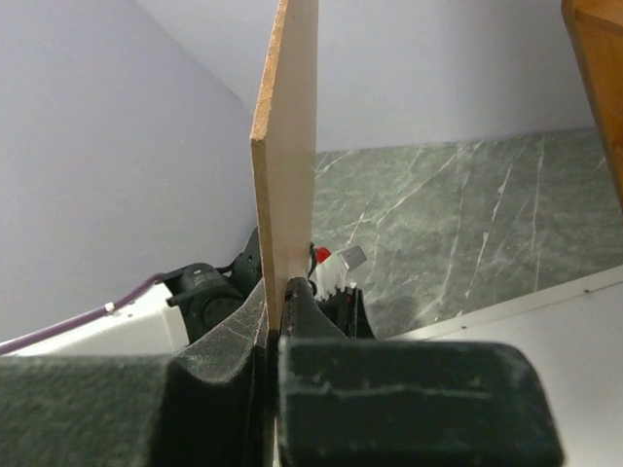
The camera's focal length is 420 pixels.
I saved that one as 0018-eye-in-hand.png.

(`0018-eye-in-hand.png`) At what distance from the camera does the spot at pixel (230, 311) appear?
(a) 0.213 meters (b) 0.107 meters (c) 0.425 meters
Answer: c
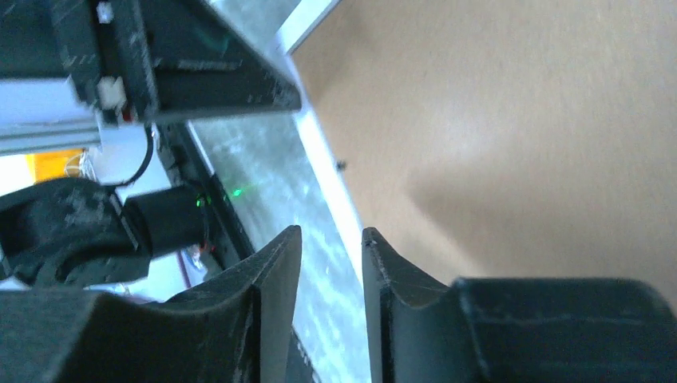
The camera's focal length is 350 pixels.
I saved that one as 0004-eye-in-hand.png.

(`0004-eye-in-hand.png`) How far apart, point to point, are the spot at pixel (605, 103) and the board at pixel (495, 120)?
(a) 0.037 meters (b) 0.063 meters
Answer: a
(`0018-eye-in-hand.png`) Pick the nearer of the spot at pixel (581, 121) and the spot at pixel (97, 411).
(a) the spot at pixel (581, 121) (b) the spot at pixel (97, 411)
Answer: b
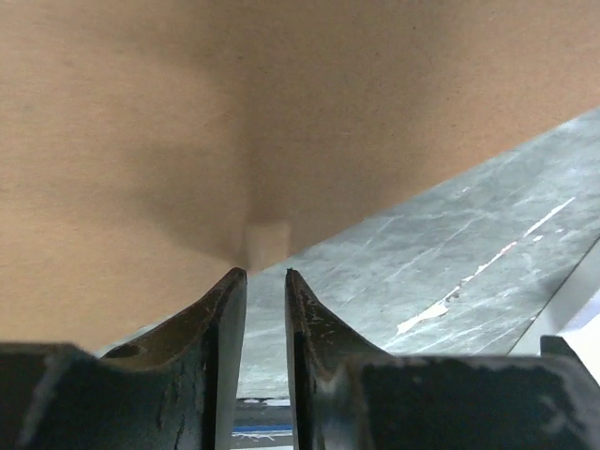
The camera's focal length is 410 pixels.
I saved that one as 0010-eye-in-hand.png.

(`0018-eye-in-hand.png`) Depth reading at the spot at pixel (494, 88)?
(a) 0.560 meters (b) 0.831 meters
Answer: a
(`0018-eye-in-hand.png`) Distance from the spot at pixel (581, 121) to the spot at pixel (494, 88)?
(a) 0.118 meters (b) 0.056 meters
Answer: a
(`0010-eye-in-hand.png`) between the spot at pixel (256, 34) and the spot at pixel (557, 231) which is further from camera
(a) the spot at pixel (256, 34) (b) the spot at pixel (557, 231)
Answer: b
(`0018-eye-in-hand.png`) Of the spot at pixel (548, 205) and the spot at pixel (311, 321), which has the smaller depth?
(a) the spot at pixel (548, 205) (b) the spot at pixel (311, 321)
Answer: b
